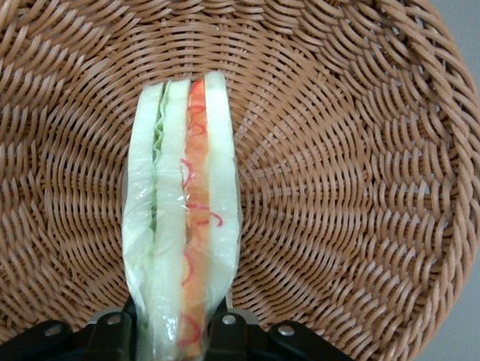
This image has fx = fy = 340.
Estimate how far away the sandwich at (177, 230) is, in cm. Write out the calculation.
Physical span ≈ 4.8 cm
Endpoints: (121, 230), (240, 230)
Span in pixels = 240 - 121 = 119 px
Depth = focal length × physical span / span in pixels = 340 × 4.8 / 119 = 13.7 cm
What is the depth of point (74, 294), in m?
0.233
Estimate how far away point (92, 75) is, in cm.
20.5
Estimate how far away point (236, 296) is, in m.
0.232
